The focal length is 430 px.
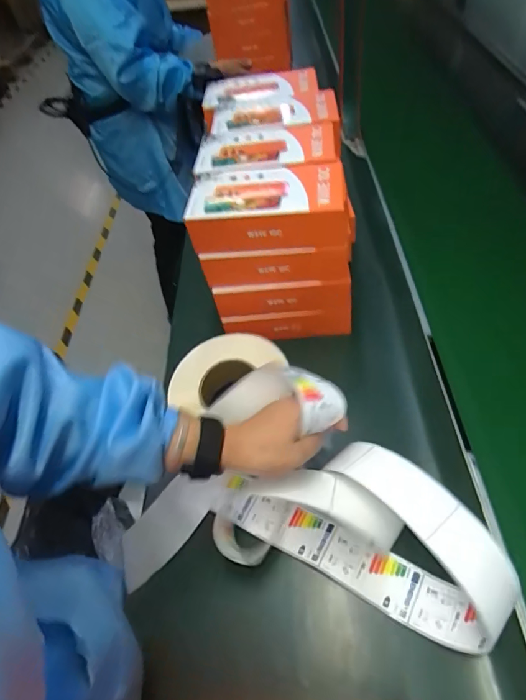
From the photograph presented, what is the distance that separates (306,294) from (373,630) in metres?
0.38

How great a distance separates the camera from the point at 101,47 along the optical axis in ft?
2.93

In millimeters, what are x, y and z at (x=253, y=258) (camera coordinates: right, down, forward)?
(-12, -115, 534)

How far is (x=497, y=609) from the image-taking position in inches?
14.33

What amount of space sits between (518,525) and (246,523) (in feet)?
2.24

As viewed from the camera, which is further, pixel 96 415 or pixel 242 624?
pixel 242 624

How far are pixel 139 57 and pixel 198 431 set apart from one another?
92.4cm

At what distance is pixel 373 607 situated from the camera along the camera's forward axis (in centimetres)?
44.0

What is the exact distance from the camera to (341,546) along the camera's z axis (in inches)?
18.73

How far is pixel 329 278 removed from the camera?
1.824 feet

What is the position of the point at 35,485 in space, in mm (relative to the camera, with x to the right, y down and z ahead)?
(-164, 97, 324)

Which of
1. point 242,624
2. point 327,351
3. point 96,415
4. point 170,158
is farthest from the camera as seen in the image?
point 170,158

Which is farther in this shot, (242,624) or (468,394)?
(468,394)

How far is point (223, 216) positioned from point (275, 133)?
0.571ft

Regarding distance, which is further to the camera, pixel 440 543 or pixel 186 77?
pixel 186 77

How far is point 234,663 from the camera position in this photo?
45.9 cm

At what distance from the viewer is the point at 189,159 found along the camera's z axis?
1.14 m

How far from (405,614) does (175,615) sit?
0.789 ft

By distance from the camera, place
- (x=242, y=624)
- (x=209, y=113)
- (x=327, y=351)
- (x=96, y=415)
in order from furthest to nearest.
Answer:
(x=327, y=351) → (x=209, y=113) → (x=242, y=624) → (x=96, y=415)

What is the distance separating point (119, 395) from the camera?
352 mm

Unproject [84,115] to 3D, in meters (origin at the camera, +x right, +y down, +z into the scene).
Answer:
(-0.463, -0.611, 1.109)

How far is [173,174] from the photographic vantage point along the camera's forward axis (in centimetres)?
113.3

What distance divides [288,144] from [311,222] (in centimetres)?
13.8
